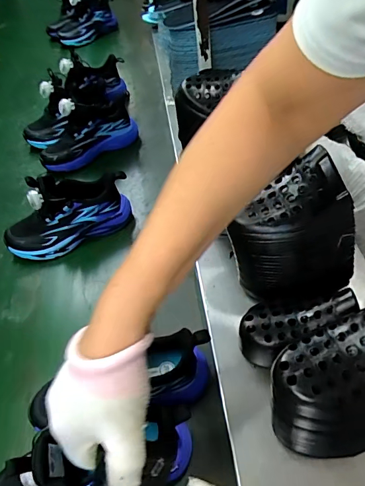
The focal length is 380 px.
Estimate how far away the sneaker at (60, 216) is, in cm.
62.2
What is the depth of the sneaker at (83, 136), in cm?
79.0
